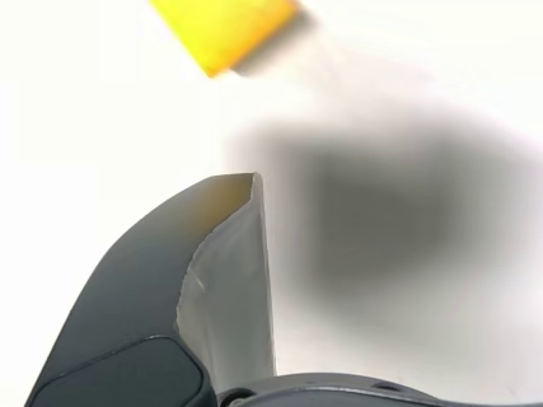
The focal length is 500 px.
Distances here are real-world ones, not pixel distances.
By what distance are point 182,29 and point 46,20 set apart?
3.37 inches

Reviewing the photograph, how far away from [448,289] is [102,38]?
210mm

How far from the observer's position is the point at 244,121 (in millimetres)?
235

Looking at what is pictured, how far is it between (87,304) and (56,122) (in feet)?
0.62

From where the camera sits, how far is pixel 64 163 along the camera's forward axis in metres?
0.25

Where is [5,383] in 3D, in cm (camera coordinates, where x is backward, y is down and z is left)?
(-32.2, 12.1, 17.9)

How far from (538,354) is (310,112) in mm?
181

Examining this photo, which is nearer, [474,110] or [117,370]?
[117,370]

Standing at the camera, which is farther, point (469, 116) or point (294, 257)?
point (294, 257)

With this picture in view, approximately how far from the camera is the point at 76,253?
274mm

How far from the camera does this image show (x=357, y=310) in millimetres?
270

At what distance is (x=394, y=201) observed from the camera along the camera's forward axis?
0.797 ft

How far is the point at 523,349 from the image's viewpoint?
0.881ft

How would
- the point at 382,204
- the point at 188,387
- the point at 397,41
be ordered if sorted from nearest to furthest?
the point at 188,387, the point at 397,41, the point at 382,204

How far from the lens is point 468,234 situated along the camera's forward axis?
0.806 feet

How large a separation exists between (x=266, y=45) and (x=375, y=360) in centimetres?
18.2

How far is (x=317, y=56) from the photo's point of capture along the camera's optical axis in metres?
0.22

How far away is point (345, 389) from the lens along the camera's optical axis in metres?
0.06

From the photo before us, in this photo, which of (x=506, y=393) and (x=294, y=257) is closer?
(x=294, y=257)

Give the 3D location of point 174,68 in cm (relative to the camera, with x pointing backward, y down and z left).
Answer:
(-22.8, -6.2, 4.4)

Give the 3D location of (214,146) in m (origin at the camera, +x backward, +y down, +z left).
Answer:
(-0.241, -0.027, 0.028)

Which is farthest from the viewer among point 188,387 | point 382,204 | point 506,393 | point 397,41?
point 506,393

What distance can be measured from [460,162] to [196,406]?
0.654 ft
